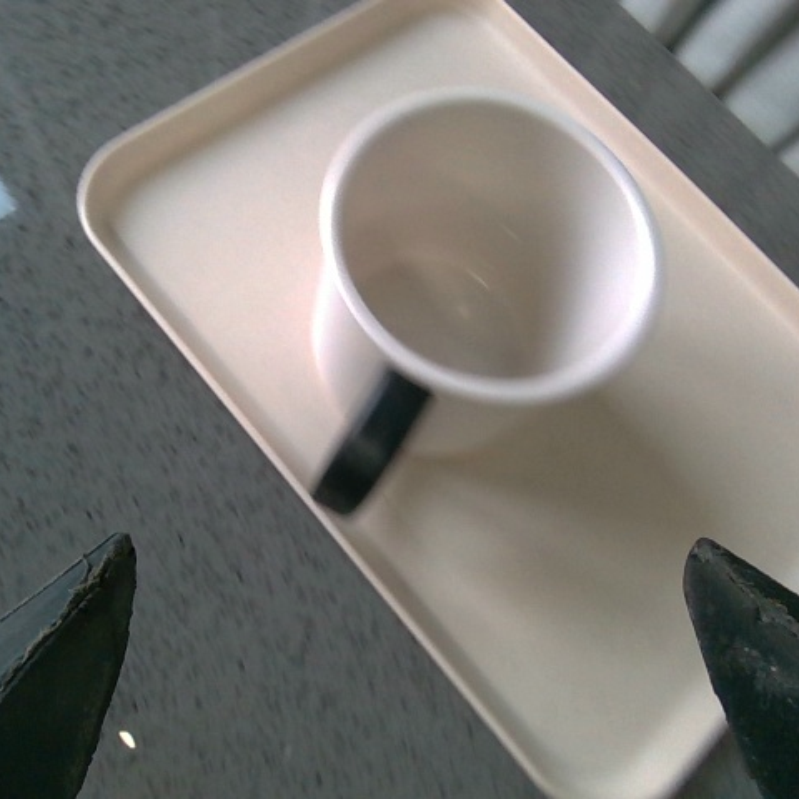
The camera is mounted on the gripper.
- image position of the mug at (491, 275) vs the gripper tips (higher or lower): higher
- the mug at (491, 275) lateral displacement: 5 cm to the right
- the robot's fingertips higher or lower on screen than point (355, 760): higher
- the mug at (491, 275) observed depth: 27 cm
